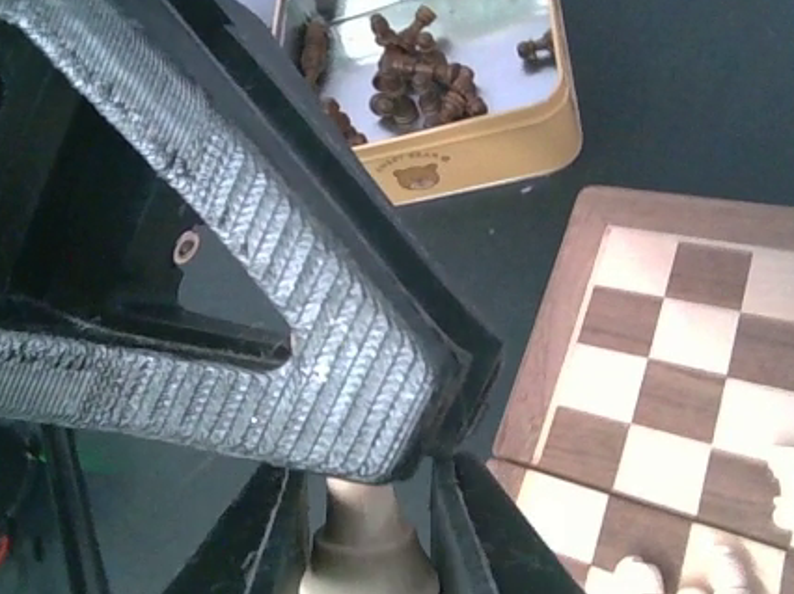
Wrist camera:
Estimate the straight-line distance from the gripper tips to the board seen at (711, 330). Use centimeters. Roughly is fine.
26 cm.
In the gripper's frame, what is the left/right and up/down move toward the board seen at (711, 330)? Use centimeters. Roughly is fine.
15 cm to the right, then 10 cm down.
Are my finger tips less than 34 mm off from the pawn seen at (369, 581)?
Yep.
